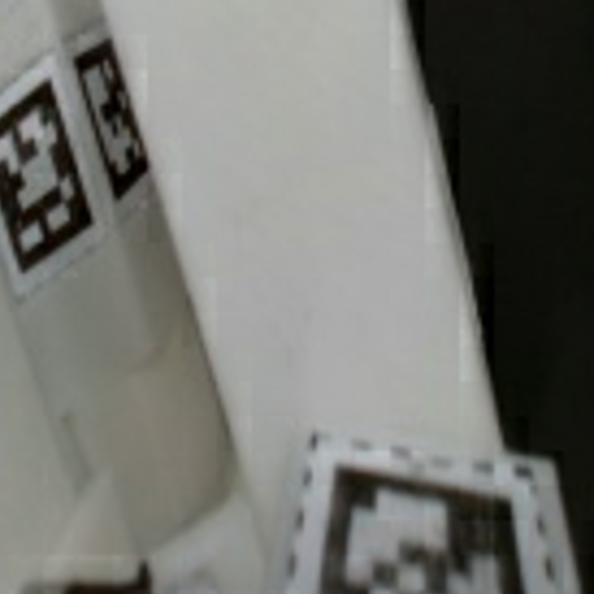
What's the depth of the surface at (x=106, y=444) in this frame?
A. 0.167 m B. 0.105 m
A
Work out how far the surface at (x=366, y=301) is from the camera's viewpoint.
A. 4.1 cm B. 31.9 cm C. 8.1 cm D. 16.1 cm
C
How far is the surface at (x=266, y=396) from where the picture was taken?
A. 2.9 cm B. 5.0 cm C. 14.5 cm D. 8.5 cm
D
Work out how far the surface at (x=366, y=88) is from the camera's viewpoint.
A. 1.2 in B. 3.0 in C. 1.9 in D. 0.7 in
B
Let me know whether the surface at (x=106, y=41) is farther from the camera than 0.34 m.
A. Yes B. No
B
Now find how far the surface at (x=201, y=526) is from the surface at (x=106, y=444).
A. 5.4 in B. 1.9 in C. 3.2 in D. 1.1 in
C
